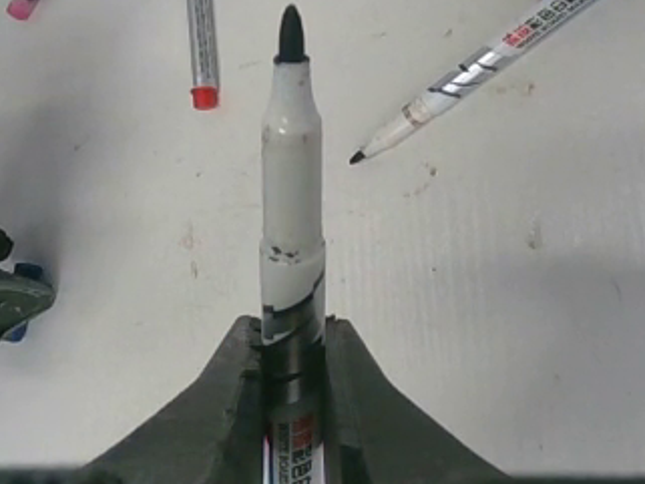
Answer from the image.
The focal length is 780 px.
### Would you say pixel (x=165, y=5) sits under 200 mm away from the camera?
No.

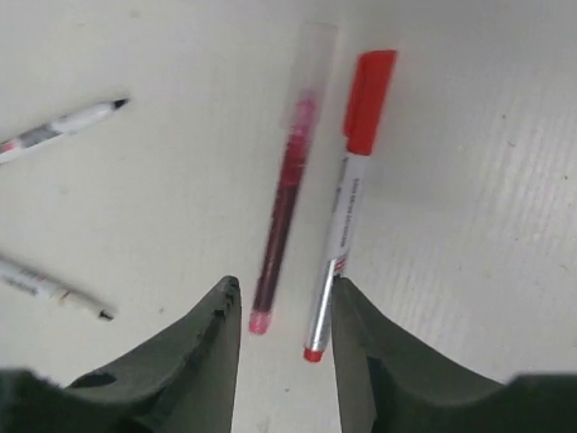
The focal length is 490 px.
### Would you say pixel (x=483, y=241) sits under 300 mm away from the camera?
Yes.

